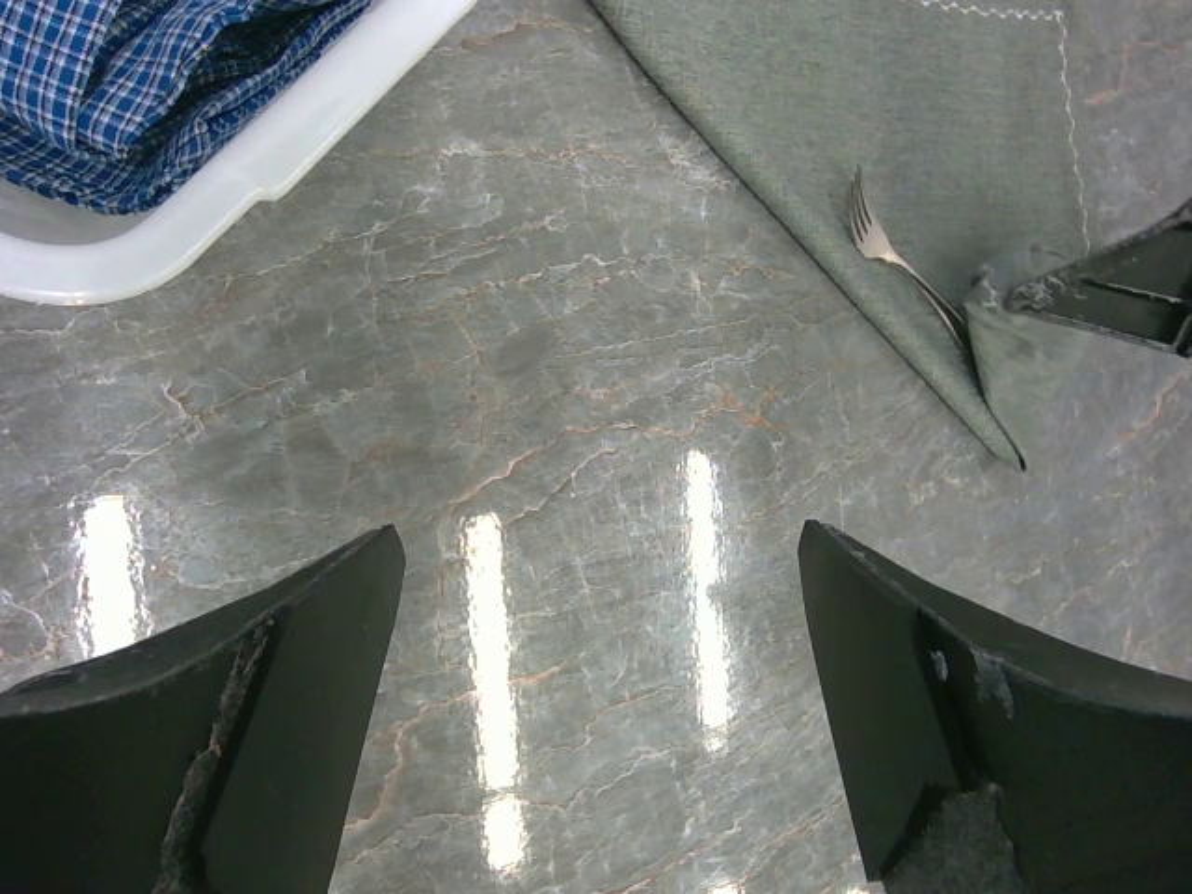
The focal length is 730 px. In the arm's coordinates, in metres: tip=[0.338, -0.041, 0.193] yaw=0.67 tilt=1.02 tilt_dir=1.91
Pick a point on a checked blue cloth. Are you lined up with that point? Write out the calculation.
Checked blue cloth: at (121, 92)
Spot straight below the gripper: (405, 517)
Error right in the picture ≈ -0.097 m
Error up in the picture ≈ 0.122 m
Picture right, in the arm's axes = (cos(yaw), sin(yaw)) = (cos(0.67), sin(0.67)) = (0.784, 0.621)
Picture up, in the arm's axes = (-sin(yaw), cos(yaw)) = (-0.621, 0.784)
Move = error right × picture right + error up × picture up = -0.097 × (0.784, 0.621) + 0.122 × (-0.621, 0.784) = (-0.152, 0.035) m
New position = tip + move = (0.338, -0.041) + (-0.152, 0.035) = (0.186, -0.006) m
Length of the move = √((-0.152)² + 0.035²) = 0.156 m
Lined up (within 0.02 m)? 0.156 ≥ 0.02, so no
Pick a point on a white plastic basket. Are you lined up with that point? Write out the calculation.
White plastic basket: at (64, 256)
Spot straight below the gripper: (405, 517)
Error right in the picture ≈ -0.105 m
Error up in the picture ≈ 0.068 m
Picture right, in the arm's axes = (cos(yaw), sin(yaw)) = (cos(0.67), sin(0.67)) = (0.784, 0.621)
Picture up, in the arm's axes = (-sin(yaw), cos(yaw)) = (-0.621, 0.784)
Move = error right × picture right + error up × picture up = -0.105 × (0.784, 0.621) + 0.068 × (-0.621, 0.784) = (-0.125, -0.012) m
New position = tip + move = (0.338, -0.041) + (-0.125, -0.012) = (0.213, -0.053) m
Length of the move = √((-0.125)² + (-0.012)²) = 0.126 m
Lined up (within 0.02 m)? 0.126 ≥ 0.02, so no
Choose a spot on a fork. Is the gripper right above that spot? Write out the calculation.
Fork: at (870, 241)
Spot straight below the gripper: (405, 517)
Error right in the picture ≈ 0.278 m
Error up in the picture ≈ 0.162 m
Picture right, in the arm's axes = (cos(yaw), sin(yaw)) = (cos(0.67), sin(0.67)) = (0.784, 0.621)
Picture up, in the arm's axes = (-sin(yaw), cos(yaw)) = (-0.621, 0.784)
Move = error right × picture right + error up × picture up = 0.278 × (0.784, 0.621) + 0.162 × (-0.621, 0.784) = (0.117, 0.300) m
New position = tip + move = (0.338, -0.041) + (0.117, 0.300) = (0.455, 0.259) m
Length of the move = √(0.117² + 0.300²) = 0.322 m
Lined up (within 0.02 m)? 0.322 ≥ 0.02, so no
